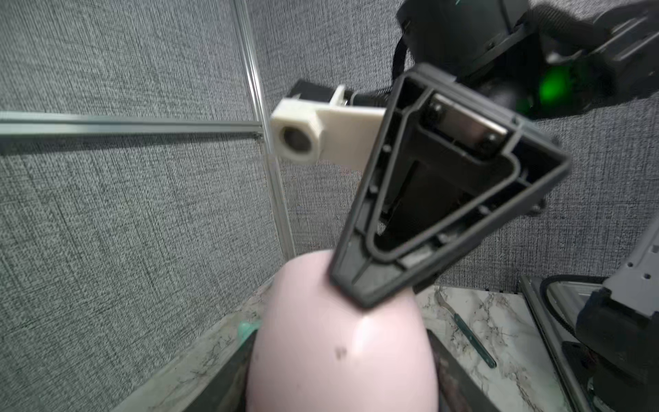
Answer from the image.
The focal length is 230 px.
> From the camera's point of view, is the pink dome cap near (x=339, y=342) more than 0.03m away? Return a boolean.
true
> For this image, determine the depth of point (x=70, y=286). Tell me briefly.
Point (x=70, y=286) appears at a camera distance of 0.394m.
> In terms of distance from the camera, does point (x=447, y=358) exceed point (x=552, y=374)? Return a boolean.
false
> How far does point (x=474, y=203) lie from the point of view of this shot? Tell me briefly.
The camera sees point (x=474, y=203) at a depth of 0.074m.
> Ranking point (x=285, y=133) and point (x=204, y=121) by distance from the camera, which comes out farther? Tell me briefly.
Of point (x=285, y=133) and point (x=204, y=121), the more remote from the camera is point (x=204, y=121).
